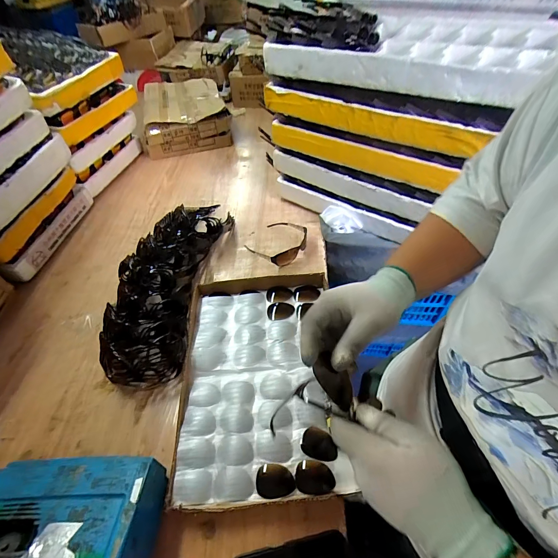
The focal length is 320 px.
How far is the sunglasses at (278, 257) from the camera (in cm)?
86.7
